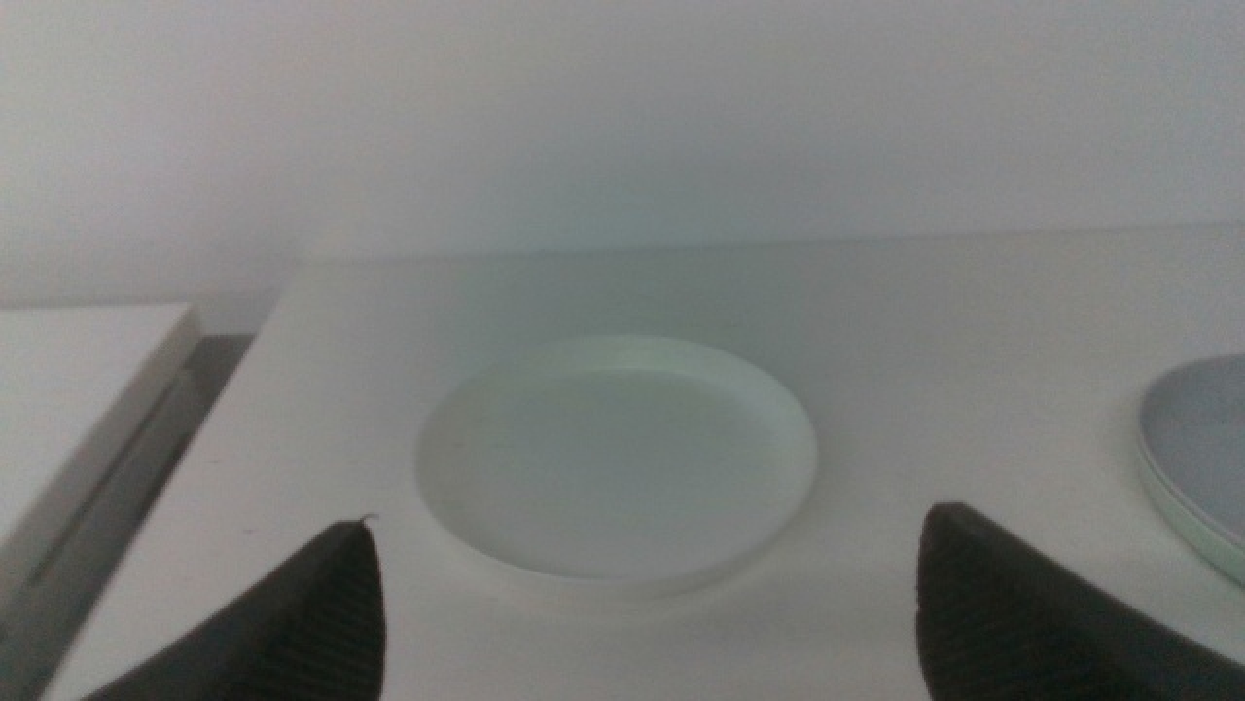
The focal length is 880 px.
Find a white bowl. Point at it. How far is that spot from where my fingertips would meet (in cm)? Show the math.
Where the fingertips would meet: at (651, 580), depth: about 11.9 cm
White bowl: at (619, 462), depth: about 42.8 cm
Ahead = object depth - fingertip depth = 42.8 - 11.9 = 30.9 cm
Right of the fingertips: about -0.5 cm
Down from the fingertips: about 2.3 cm
Straight-line distance = sqrt(ahead^2 + right^2 + down^2) = sqrt(30.9^2 + (-0.5)^2 + 2.3^2) = 31.0 cm
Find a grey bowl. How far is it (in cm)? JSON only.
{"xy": [1203, 442], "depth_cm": 42.4}
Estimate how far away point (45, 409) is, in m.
0.49
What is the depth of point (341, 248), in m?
0.63
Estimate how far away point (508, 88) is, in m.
0.58
